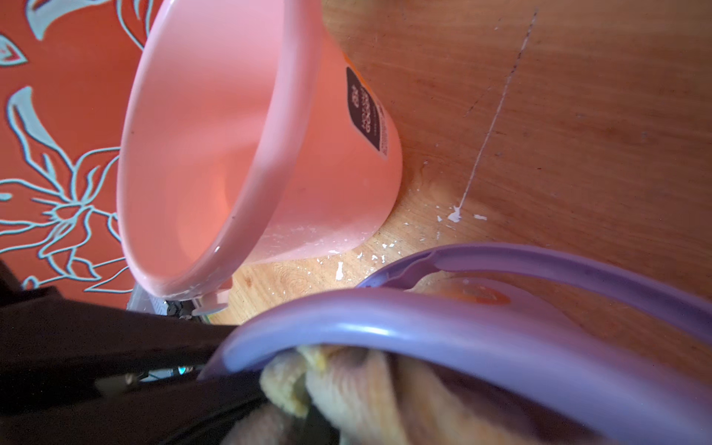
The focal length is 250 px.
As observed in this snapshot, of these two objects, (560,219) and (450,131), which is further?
(450,131)

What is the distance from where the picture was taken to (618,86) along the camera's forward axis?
0.586 ft

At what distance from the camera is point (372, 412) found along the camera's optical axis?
0.061 metres

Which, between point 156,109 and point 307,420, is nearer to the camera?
point 307,420

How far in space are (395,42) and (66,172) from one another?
0.561 meters

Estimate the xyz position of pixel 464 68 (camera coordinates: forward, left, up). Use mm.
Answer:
(243, -112, 136)

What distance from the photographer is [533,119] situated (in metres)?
0.206

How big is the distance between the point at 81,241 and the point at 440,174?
25.54 inches

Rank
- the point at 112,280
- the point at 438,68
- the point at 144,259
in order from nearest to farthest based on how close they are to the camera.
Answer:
the point at 144,259 < the point at 438,68 < the point at 112,280

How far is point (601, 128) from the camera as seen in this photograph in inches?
7.14

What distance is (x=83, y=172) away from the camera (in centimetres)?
43.6

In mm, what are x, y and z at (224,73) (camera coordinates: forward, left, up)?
(217, 108, 117)

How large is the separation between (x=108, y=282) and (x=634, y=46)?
33.36 inches

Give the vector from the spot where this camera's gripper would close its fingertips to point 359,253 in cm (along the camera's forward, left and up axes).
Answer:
(19.0, -1.1, 1.3)

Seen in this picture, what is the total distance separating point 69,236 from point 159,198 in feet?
1.436

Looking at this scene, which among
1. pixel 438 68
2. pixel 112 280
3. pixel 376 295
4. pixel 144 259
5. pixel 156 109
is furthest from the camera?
pixel 112 280

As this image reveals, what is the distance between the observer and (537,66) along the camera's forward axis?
0.683ft

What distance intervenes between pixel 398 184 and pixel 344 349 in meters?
0.210

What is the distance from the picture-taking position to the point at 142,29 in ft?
1.431

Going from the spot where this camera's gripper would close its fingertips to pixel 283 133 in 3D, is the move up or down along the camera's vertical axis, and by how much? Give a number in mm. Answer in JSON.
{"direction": "up", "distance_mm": 84}

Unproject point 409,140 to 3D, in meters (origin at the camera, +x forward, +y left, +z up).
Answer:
(0.267, -0.064, 0.078)

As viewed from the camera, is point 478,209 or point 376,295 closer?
point 376,295

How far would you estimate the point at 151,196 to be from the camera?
20.6 centimetres

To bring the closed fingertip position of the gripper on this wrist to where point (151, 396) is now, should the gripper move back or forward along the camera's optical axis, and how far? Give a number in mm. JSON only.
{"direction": "back", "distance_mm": 30}

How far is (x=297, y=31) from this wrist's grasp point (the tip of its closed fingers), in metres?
0.123

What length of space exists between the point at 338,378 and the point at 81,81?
1.949 ft

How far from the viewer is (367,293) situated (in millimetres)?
62
